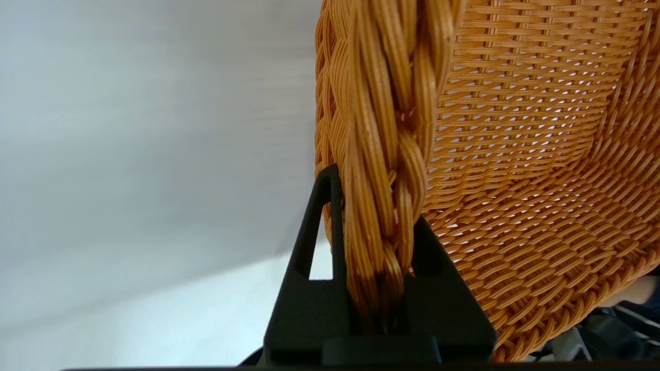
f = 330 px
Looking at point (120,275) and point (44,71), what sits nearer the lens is point (44,71).
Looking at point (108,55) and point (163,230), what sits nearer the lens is point (108,55).
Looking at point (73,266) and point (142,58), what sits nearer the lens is point (142,58).
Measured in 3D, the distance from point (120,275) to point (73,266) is 2.6 cm.
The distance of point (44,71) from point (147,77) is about 3.9 cm.
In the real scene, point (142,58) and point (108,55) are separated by 1.3 cm, point to point.
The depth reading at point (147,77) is 16.1 cm.
